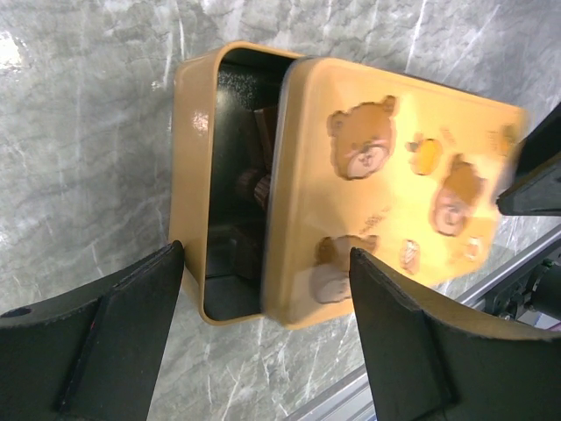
What distance separates point <410, 30> from the camera (m)?
=> 0.225m
distance from camera to point <240, 186> (m)?
=> 0.177m
Let me know the depth of point <376, 105>. I need it in m.
=> 0.138m
Give the depth of point <89, 171> relative to the camera. I need it in m.
=> 0.151m
Please report the distance between the lens and point <201, 42>. I need it in m.
=> 0.161m
What's the distance from my viewpoint to point <543, 53> (m)?
=> 0.317m
How far away from the viewer does point <24, 388> sit (m)?
=> 0.061m
